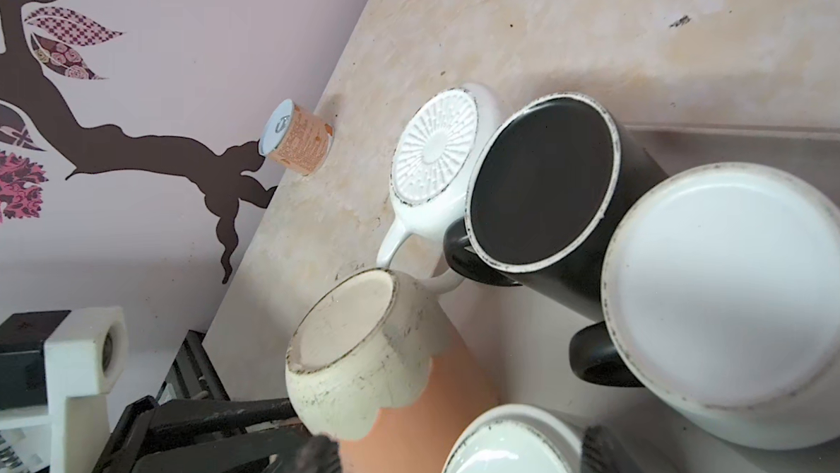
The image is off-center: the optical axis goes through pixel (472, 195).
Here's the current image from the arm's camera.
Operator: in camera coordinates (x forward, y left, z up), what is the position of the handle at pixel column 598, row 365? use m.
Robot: [0.193, -0.057, -0.069]
